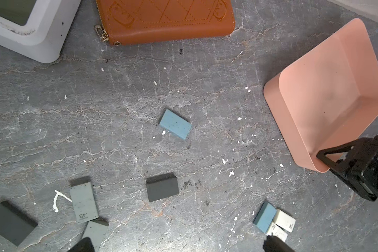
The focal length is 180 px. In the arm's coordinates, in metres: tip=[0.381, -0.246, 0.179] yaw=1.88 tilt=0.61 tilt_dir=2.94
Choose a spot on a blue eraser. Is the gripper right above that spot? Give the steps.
Blue eraser: at (175, 127)
Spot straight below the gripper: (142, 194)
Error right in the image ≈ 0.043 m
Error up in the image ≈ 0.090 m
Image right, in the arm's axes = (cos(yaw), sin(yaw)) = (cos(1.88), sin(1.88)) = (-0.304, 0.953)
Image up, in the arm's axes = (-sin(yaw), cos(yaw)) = (-0.953, -0.304)
Move = error right × image right + error up × image up = 0.043 × (-0.304, 0.953) + 0.090 × (-0.953, -0.304) = (-0.099, 0.014) m
Goal = tip + move = (0.381, -0.246) + (-0.099, 0.014) = (0.282, -0.232) m
Distance to move = √((-0.099)² + 0.014²) = 0.100 m
Lined up (within 0.02 m)? 0.100 ≥ 0.02, so no
